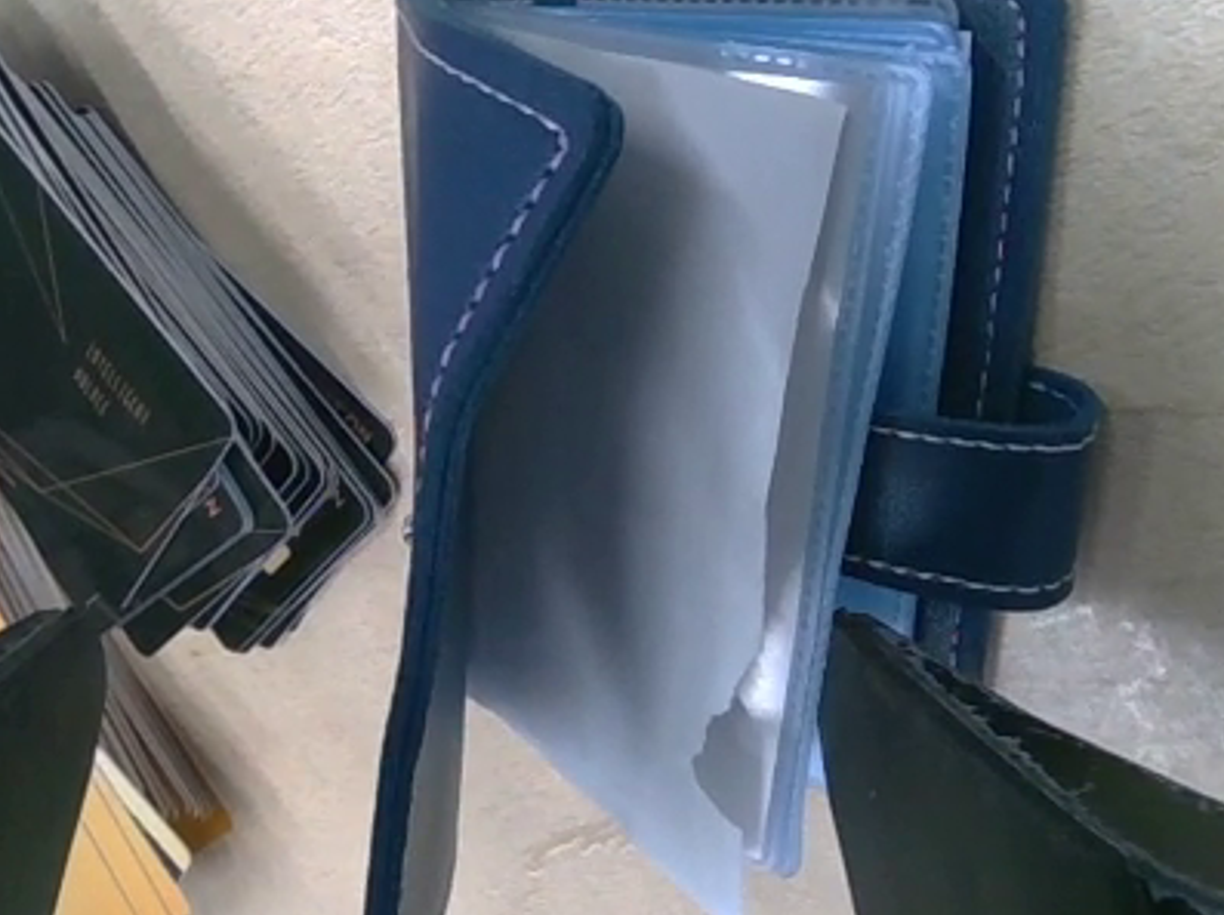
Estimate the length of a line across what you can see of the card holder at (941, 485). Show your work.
Real size ≈ 6.8 cm
Edges: (419, 502), (1078, 527)
Size in pixels = √((1078 − 419)² + (527 − 502)²) = 659 px
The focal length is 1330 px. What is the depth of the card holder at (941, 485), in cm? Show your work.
Distance from the camera = focal length × real size / size in pixels = 1330 × 6.8 / 659 = 13.7 cm
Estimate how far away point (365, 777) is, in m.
0.241
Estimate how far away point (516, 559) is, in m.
0.155
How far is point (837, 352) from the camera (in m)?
0.124
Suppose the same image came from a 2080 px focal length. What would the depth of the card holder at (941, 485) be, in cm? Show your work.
Distance from the camera = focal length × real size / size in pixels = 2080 × 6.8 / 659 = 21.5 cm
